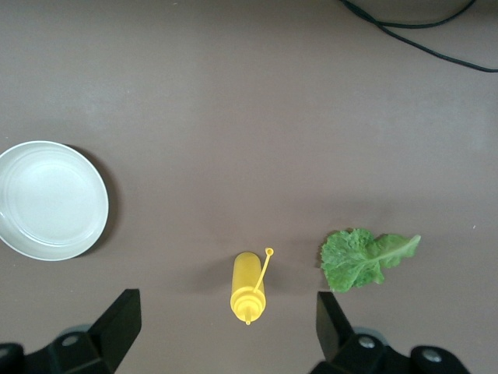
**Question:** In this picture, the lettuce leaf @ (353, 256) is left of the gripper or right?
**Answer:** Right

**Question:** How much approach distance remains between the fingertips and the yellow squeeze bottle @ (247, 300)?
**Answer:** 22.0 centimeters

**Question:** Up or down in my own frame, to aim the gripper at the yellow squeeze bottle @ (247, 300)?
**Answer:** Down

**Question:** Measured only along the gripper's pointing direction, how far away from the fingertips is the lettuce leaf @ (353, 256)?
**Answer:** 35.2 centimeters

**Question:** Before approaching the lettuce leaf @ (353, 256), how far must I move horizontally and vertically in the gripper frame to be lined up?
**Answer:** Right 19.4 centimeters, then down 10.2 centimeters

